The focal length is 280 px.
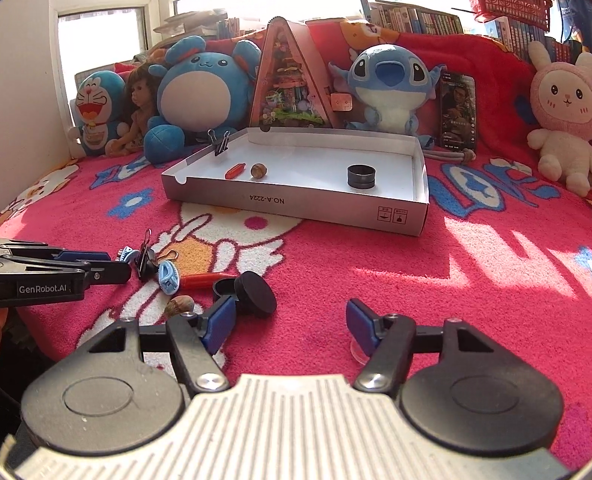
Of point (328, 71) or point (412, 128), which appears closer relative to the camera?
point (412, 128)

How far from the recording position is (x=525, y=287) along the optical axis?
6.61 inches

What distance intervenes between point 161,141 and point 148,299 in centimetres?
34.2

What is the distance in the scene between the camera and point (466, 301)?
17.1 cm

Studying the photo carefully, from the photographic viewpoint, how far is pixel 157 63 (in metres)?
0.467

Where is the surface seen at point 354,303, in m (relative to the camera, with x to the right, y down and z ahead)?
(0.026, 0.029, 0.121)

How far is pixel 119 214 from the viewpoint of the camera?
12.24 inches

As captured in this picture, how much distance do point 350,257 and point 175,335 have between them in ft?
0.555

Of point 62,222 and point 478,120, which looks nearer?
point 62,222

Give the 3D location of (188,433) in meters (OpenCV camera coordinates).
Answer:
(-0.020, 0.035, 0.039)

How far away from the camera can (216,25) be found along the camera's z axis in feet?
1.645

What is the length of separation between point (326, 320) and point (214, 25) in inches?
26.97

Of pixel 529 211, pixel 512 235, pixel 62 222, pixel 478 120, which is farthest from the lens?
pixel 478 120

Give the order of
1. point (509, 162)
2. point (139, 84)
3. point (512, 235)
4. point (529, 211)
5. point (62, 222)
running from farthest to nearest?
point (139, 84) > point (509, 162) > point (62, 222) > point (529, 211) > point (512, 235)

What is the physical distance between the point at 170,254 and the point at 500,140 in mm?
582

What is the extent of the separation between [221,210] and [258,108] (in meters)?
0.295

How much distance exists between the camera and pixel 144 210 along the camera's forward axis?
314 millimetres

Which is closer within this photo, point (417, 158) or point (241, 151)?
point (417, 158)

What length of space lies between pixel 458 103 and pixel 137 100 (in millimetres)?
684

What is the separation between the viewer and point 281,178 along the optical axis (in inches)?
13.80

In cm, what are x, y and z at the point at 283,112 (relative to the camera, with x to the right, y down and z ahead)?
(-2.3, -24.0, 48.7)

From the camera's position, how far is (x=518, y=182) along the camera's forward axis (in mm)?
318

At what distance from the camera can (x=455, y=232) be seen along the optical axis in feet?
0.783
